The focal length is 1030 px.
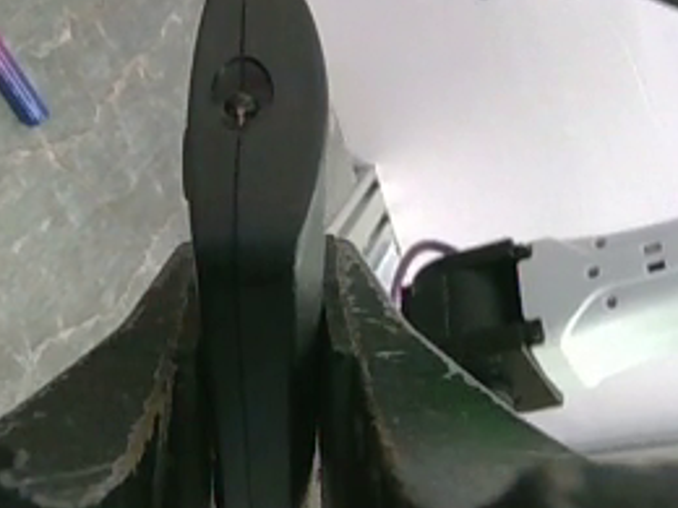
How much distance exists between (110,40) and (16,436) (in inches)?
16.29

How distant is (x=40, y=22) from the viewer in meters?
0.414

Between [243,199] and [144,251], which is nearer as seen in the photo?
[243,199]

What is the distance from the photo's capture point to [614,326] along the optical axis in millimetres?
493

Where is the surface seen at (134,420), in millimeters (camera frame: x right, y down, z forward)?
(-17, 13, 85)

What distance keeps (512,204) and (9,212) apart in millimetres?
544

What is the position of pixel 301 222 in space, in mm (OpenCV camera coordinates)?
(-4, -3, 96)

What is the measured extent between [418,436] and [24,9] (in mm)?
364

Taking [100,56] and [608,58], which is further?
[608,58]

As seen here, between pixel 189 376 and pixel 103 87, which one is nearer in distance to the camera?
pixel 189 376

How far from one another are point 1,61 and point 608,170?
564mm

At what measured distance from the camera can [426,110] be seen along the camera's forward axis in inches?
32.55

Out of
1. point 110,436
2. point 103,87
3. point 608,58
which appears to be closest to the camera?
point 110,436

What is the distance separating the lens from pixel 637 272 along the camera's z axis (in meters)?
0.491

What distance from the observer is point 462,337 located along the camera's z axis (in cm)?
51.6

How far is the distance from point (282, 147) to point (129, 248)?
365 millimetres

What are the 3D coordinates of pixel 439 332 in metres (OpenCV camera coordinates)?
(0.049, 0.038, 0.523)

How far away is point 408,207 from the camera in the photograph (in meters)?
0.863

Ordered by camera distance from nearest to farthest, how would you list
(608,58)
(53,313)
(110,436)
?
(110,436) < (53,313) < (608,58)

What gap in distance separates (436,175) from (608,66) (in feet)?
0.531

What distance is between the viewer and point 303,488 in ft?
0.427

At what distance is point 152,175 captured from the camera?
48.3cm

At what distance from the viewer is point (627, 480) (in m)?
0.035
